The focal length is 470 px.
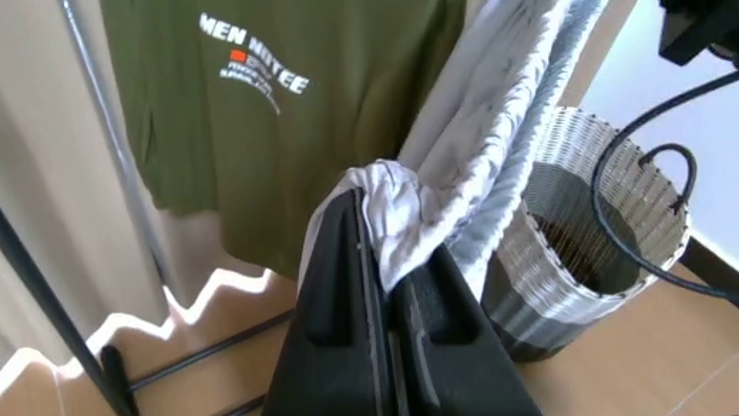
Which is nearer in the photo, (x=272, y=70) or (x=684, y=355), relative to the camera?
(x=272, y=70)

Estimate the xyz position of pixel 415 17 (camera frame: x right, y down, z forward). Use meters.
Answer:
(0.037, -0.160, 0.401)

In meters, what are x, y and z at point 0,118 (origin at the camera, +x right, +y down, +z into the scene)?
(-0.515, -0.125, 0.616)

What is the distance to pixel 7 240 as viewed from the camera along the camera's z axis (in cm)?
48.1

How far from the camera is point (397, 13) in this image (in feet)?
1.331

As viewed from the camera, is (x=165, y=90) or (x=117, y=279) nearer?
(x=165, y=90)

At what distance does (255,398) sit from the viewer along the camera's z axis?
38.32 inches

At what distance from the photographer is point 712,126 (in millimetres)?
1267

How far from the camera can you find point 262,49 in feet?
1.628

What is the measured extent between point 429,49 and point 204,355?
0.874 meters

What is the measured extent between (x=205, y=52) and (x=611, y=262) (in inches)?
38.30

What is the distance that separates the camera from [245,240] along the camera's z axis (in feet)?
2.393

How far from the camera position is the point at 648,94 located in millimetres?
1370

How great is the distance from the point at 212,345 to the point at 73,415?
307 mm

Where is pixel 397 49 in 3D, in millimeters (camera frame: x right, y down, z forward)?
(24, -141, 420)

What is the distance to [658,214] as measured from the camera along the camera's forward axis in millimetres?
927

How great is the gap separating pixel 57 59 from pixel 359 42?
418 mm

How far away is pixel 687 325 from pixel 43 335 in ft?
5.147

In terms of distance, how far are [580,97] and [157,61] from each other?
4.217ft

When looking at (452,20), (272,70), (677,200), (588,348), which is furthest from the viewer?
(588,348)

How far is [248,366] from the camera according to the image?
1021 millimetres

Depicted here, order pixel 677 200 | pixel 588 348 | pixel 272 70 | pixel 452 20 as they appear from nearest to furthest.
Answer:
pixel 452 20
pixel 272 70
pixel 677 200
pixel 588 348
